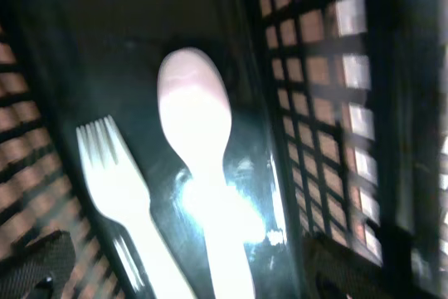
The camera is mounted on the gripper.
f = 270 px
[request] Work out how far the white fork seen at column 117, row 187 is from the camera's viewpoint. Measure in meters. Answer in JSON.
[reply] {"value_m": 0.147}
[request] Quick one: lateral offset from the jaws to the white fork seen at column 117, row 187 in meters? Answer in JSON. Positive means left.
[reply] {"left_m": 0.036}
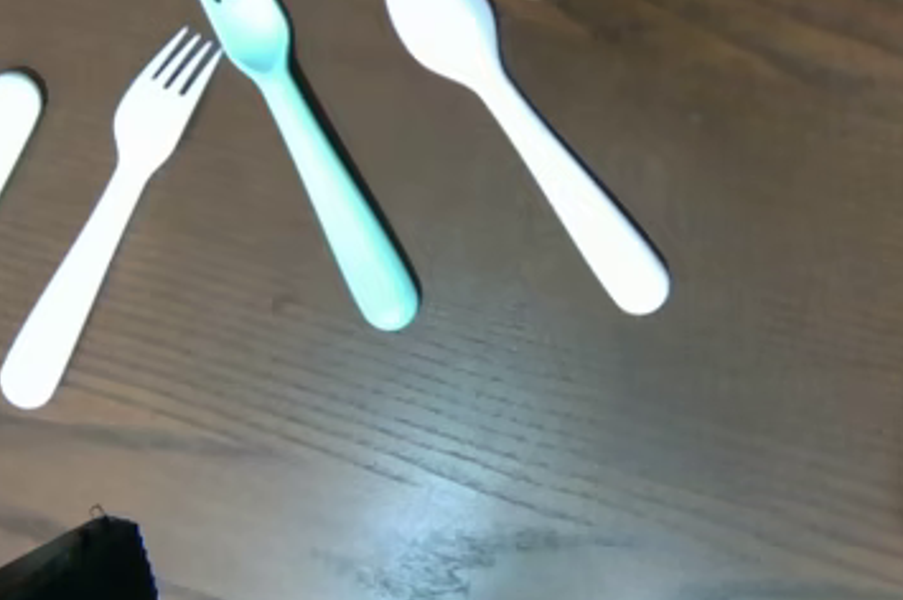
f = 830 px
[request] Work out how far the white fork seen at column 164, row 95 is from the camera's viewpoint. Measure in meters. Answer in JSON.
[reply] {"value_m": 0.309}
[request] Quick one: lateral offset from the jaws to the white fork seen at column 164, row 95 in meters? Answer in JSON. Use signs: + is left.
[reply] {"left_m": 0.135}
